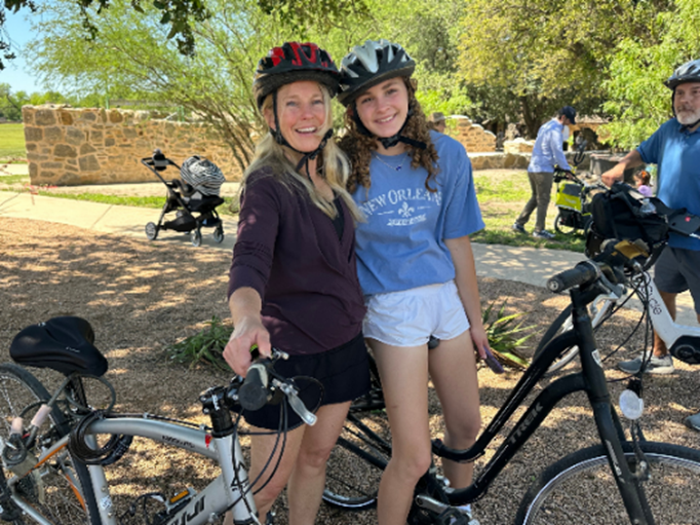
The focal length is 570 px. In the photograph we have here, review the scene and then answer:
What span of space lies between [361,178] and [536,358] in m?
0.92

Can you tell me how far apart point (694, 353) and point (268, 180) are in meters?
3.28

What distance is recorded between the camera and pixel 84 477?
2.18m

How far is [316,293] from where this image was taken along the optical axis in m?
1.92

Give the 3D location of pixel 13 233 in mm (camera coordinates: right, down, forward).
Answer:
(-5274, -451, 8898)

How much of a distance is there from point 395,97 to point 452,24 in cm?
2812

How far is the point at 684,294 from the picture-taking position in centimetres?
598

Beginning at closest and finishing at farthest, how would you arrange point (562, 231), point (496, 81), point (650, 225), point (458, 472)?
point (458, 472), point (650, 225), point (562, 231), point (496, 81)

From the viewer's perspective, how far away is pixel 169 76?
10250 mm

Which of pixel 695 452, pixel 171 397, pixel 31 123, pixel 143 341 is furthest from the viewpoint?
pixel 31 123

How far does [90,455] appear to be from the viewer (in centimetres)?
206

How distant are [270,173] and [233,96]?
9395 millimetres

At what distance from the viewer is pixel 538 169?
8523 mm

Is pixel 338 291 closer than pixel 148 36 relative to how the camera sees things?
Yes

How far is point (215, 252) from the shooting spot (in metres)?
8.11

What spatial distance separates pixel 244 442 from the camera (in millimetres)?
3412

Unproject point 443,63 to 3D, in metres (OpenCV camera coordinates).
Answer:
(4.84, -10.26, 29.23)

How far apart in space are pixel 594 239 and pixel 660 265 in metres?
1.59

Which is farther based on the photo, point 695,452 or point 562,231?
point 562,231

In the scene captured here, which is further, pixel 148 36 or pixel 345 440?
pixel 148 36

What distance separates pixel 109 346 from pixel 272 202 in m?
3.66

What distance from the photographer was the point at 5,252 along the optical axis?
7832 millimetres

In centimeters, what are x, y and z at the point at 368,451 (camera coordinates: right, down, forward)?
(9, 94, 283)
